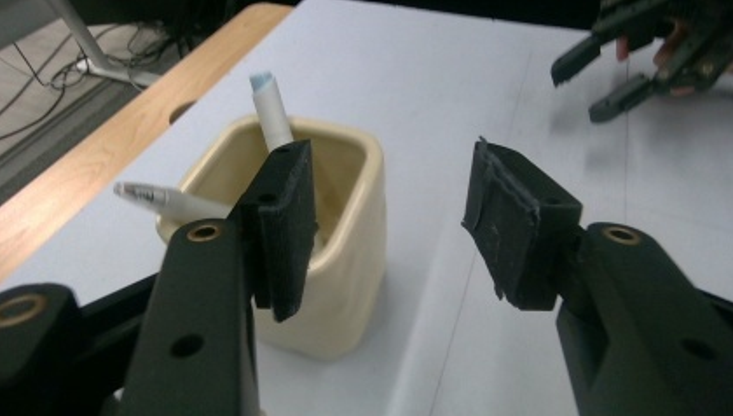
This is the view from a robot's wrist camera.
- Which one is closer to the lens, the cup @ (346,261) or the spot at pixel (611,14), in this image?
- The cup @ (346,261)
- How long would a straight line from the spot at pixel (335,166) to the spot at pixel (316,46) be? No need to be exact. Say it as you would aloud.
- Twelve inches
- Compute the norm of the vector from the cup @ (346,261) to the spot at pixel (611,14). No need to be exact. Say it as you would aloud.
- Twelve inches
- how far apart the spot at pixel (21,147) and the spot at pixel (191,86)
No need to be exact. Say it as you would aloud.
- Fifty-two inches
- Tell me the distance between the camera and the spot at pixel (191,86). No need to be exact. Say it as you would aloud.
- Seventeen inches
